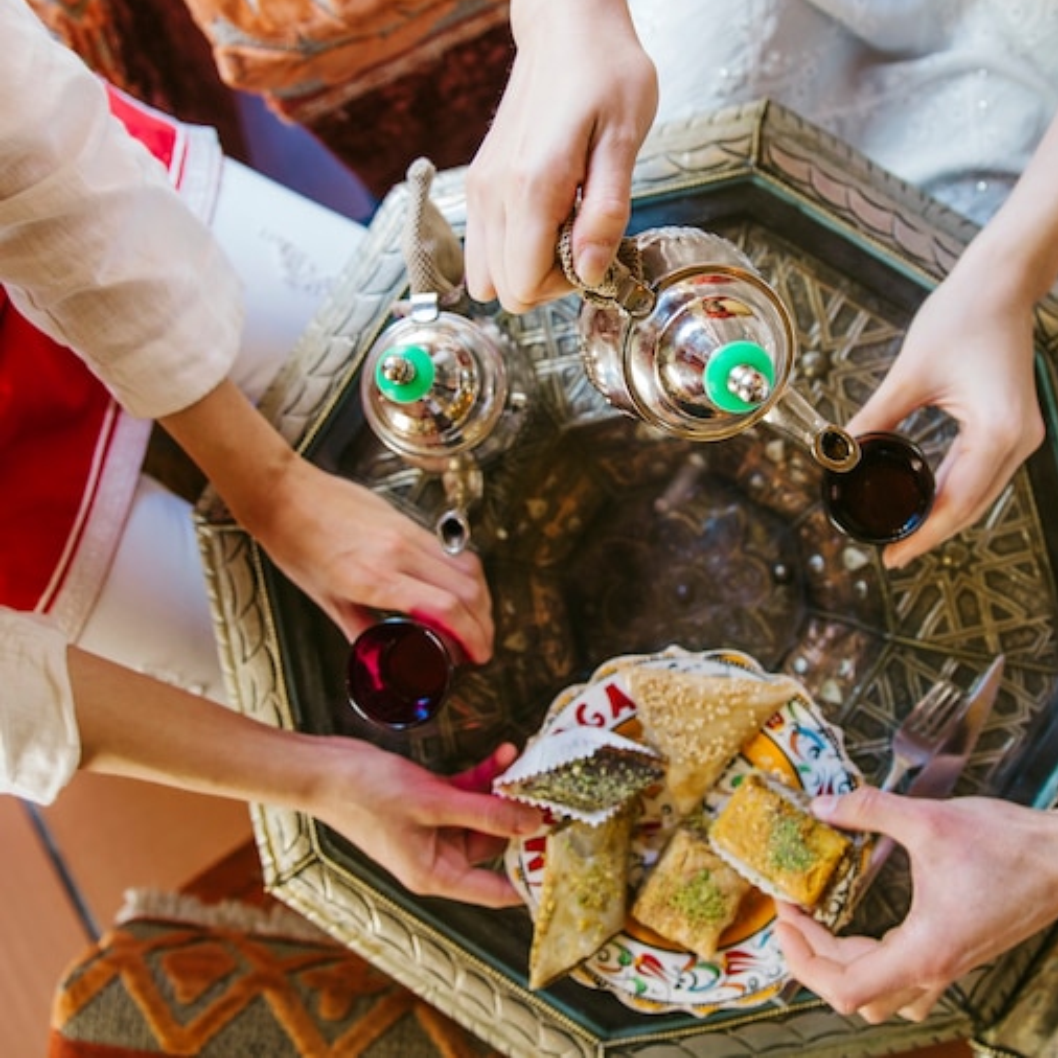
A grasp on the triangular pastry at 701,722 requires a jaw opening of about 8.7 centimeters.
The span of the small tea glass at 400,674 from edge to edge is 5.9 centimeters.
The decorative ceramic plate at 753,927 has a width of 20.2 centimeters.
